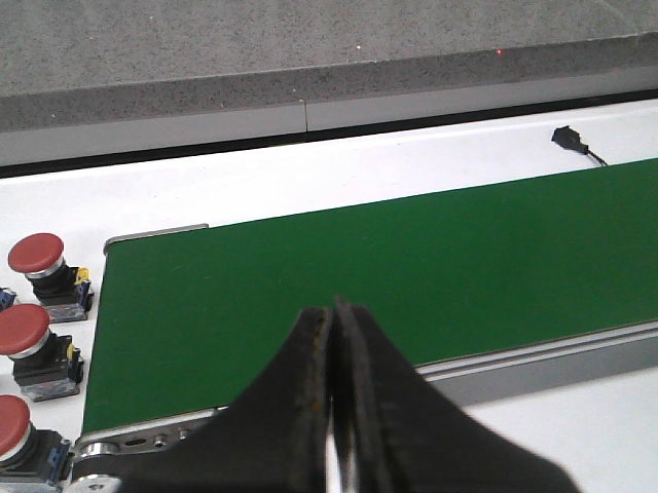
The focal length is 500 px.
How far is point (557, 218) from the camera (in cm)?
39.7
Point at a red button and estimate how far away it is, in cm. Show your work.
Location: (35, 254)
Opposite edges: (9, 253), (62, 253)
Span in pixels = 62 − 9 = 53 px
True span ≈ 3.7 cm
Distance = focal length × true span ÷ span in pixels = 500 × 3.7 ÷ 53 = 34.9 cm
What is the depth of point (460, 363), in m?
0.318
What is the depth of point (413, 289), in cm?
35.3
